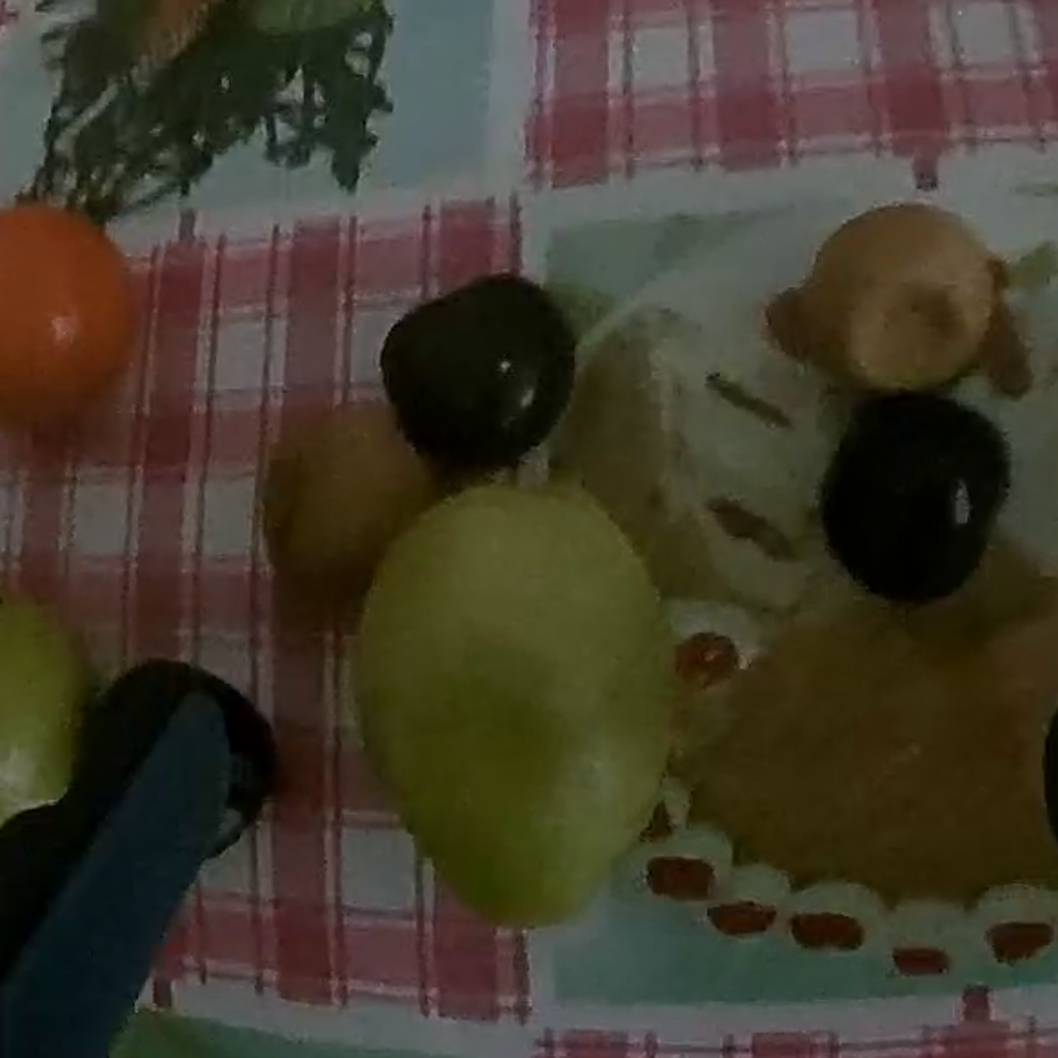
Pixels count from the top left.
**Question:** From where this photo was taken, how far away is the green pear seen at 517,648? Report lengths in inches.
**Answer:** 4.8

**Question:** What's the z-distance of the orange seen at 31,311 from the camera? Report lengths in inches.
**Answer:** 6.2

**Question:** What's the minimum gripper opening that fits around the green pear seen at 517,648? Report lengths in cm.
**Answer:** 3.7

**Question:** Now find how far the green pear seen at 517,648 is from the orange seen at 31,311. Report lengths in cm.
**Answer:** 9.7

